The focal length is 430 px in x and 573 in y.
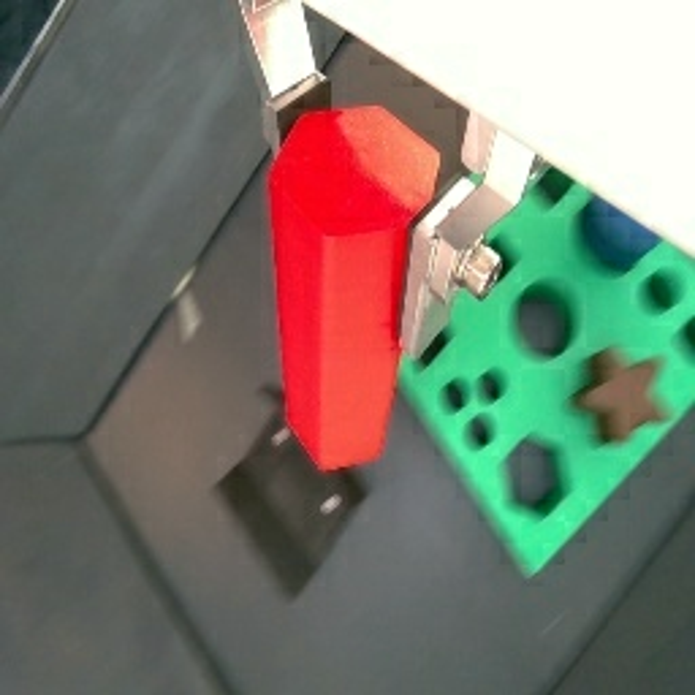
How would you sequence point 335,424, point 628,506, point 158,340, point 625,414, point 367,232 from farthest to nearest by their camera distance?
1. point 158,340
2. point 628,506
3. point 625,414
4. point 335,424
5. point 367,232

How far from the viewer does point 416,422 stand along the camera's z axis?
1.422ft

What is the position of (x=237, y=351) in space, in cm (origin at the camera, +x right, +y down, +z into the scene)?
(-11.7, 0.4, 48.7)

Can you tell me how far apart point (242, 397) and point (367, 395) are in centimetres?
35.2

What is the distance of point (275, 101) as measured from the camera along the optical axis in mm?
132

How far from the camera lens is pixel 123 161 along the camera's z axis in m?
0.45

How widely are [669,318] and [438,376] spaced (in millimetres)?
190

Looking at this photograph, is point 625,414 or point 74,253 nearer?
point 625,414

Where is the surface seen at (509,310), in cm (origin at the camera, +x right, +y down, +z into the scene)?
(15.0, -2.4, 37.6)

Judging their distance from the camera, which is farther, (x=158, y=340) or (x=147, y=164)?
(x=158, y=340)

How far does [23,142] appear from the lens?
1.377 feet

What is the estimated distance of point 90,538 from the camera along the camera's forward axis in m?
0.48

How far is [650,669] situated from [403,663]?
0.20 meters

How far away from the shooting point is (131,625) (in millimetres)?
447

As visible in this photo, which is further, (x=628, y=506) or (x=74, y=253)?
(x=74, y=253)

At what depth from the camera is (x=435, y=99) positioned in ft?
1.51

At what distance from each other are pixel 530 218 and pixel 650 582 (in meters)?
0.26

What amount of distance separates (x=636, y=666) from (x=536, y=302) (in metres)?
0.24

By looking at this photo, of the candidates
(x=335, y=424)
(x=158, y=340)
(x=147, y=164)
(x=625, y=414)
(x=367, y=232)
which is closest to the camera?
(x=367, y=232)

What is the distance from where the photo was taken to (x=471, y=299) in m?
0.38

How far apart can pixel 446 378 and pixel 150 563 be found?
37.2cm

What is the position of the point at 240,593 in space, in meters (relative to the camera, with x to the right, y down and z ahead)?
(-0.108, 0.201, 0.460)

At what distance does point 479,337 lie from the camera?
1.244ft
